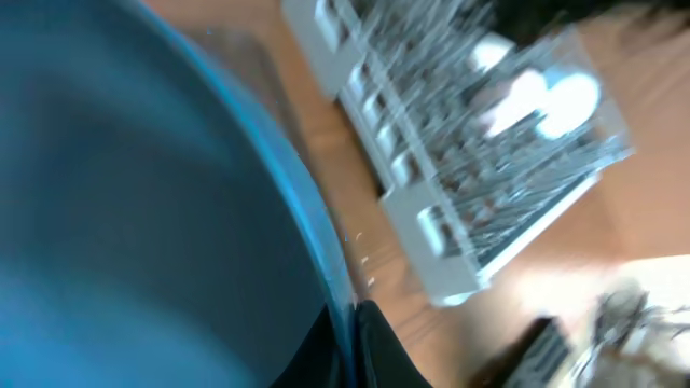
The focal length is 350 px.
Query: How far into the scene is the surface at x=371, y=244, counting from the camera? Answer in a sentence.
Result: The camera sees the surface at x=371, y=244 at a depth of 0.448m.
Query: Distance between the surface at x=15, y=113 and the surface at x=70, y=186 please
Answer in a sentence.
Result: Between the surface at x=15, y=113 and the surface at x=70, y=186, the distance is 0.030m.
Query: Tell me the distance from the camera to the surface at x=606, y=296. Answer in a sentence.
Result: The picture puts the surface at x=606, y=296 at a depth of 0.654m.
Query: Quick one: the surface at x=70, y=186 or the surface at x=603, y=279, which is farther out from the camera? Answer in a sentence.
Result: Between the surface at x=603, y=279 and the surface at x=70, y=186, the object deeper in the scene is the surface at x=603, y=279.
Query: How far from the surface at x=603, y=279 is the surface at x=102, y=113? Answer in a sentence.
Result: The straight-line distance between the surface at x=102, y=113 and the surface at x=603, y=279 is 0.813m.
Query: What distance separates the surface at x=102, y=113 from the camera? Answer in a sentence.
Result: Judging by eye, the surface at x=102, y=113 is 0.120m from the camera.
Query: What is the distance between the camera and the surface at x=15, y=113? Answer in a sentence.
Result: Relative to the camera, the surface at x=15, y=113 sits at a depth of 0.122m.
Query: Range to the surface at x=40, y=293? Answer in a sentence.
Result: From where the picture was taken, the surface at x=40, y=293 is about 0.137m away.
